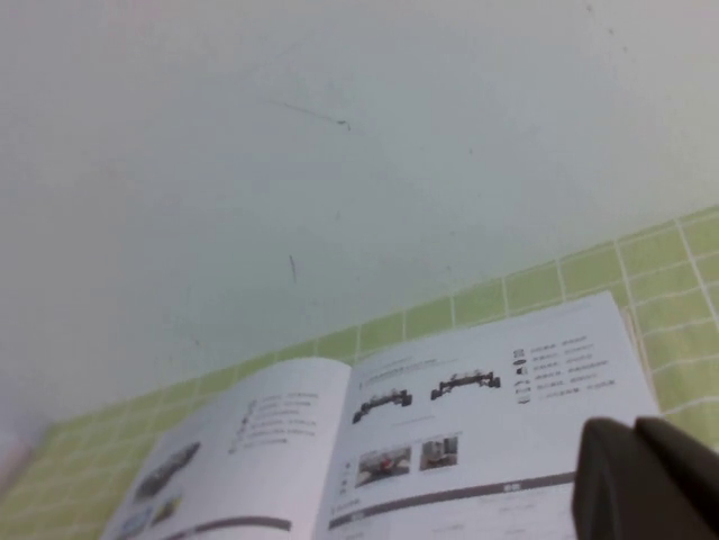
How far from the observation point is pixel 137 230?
680mm

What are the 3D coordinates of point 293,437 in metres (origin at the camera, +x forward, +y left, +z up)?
(0.511, 0.047, -0.114)

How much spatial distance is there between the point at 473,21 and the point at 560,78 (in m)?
0.080

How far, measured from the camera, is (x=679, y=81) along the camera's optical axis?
517 mm

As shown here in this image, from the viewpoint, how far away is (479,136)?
565 millimetres

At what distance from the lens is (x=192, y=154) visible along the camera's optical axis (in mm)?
622

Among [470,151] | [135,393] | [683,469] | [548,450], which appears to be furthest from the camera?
[135,393]

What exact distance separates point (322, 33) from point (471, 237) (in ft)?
0.721

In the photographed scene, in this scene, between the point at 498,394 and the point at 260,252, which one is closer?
the point at 498,394

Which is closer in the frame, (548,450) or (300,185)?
(548,450)

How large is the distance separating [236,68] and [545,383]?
1.151ft

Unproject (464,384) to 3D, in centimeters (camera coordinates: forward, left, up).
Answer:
(50.7, -8.0, -7.4)

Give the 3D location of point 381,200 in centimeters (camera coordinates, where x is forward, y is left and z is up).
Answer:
(61.7, -2.2, 7.6)

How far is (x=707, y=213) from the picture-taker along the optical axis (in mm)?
564

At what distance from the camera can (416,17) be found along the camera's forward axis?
515 mm

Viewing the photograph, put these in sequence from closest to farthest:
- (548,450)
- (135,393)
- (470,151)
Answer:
(548,450) → (470,151) → (135,393)

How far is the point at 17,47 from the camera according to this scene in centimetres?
58.3

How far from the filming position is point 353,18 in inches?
20.59

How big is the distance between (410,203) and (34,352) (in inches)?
19.20

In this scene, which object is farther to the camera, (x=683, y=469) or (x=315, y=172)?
(x=315, y=172)

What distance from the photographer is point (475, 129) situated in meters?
0.562

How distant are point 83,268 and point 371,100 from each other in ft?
1.184

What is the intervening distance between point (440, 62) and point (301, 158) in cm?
14.9
